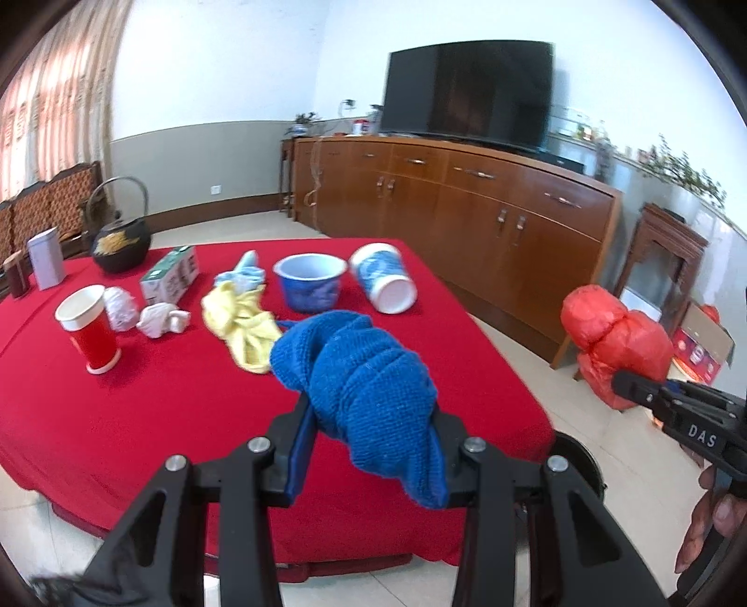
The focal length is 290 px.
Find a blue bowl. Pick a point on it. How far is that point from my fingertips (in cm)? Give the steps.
Where the fingertips would meet: at (364, 393), depth ~ 13.1 cm
Blue bowl: at (310, 285), depth ~ 32.0 cm
Ahead = object depth - fingertip depth = 32.0 - 13.1 = 18.9 cm
Right of the fingertips ~ -6.2 cm
Down from the fingertips ~ -7.4 cm
Distance = sqrt(ahead**2 + right**2 + down**2) = sqrt(18.9**2 + (-6.2)**2 + (-7.4)**2) = 21.2 cm
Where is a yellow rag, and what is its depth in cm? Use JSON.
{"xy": [238, 321], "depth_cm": 26.0}
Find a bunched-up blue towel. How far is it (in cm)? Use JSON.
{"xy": [359, 373], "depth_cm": 9.6}
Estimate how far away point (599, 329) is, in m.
0.157
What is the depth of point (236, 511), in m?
0.049
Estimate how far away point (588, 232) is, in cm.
76.0
